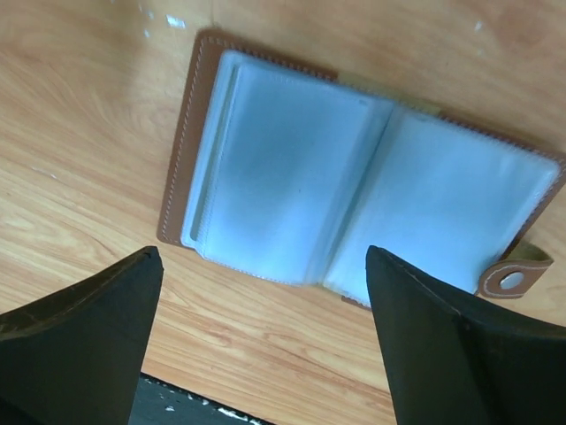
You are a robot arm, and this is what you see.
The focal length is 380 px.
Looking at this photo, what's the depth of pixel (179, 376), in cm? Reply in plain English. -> The camera sees pixel (179, 376) at a depth of 24.8 centimeters.
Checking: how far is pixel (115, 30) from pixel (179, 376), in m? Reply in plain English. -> Measured in 3D, the distance from pixel (115, 30) to pixel (179, 376) is 0.208 meters.
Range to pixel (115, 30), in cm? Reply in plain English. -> From where the picture was taken, pixel (115, 30) is about 15.1 centimeters away.
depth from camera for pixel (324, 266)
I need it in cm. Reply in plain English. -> Pixel (324, 266) appears at a camera distance of 18.3 centimeters.
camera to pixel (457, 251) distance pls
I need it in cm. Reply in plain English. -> Relative to the camera, pixel (457, 251) sits at a depth of 17.4 centimeters.
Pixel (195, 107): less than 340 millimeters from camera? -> Yes.
